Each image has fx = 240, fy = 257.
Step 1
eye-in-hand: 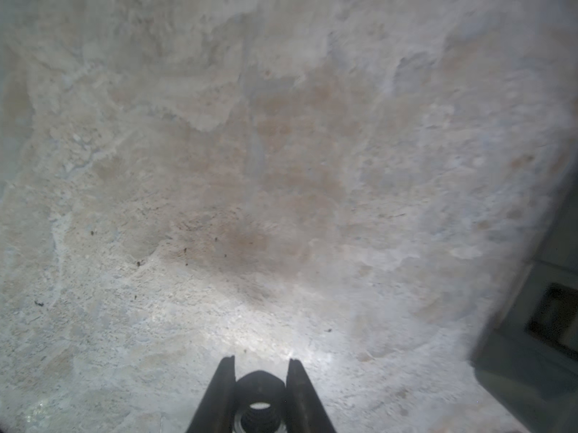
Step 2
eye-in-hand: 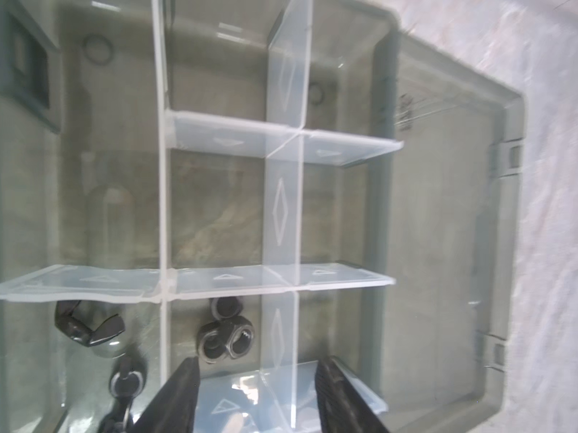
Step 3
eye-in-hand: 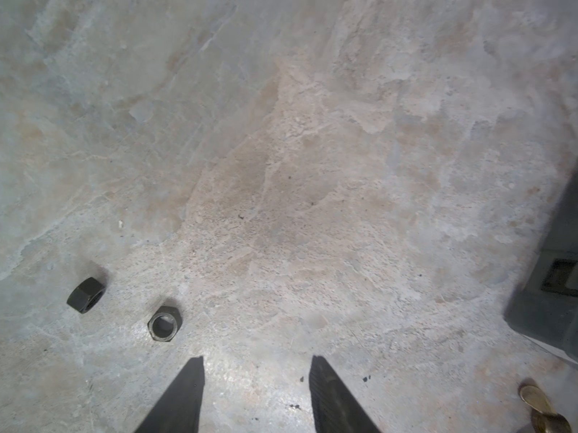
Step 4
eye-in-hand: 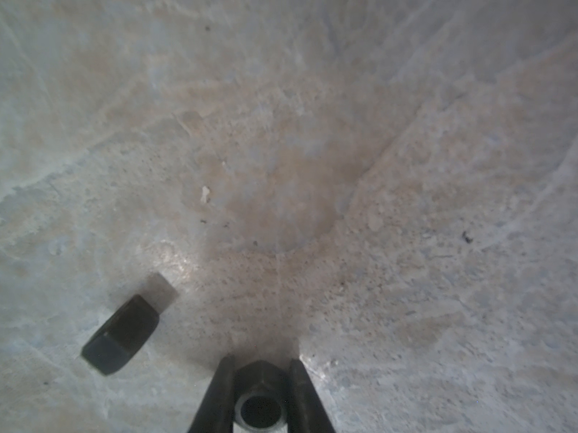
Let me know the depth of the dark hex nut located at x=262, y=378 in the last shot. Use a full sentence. The distance from the camera to the dark hex nut located at x=262, y=378 in the last shot is 8.4 cm.
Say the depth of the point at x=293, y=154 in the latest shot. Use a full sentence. The camera is separated from the point at x=293, y=154 in the latest shot by 7.6 cm.
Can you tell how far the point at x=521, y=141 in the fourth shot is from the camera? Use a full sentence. Relative to the camera, the point at x=521, y=141 in the fourth shot sits at a depth of 8.4 cm.
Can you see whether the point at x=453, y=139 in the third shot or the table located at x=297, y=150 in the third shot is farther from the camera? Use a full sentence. Between the point at x=453, y=139 in the third shot and the table located at x=297, y=150 in the third shot, the greater distance from the camera belongs to the point at x=453, y=139 in the third shot.
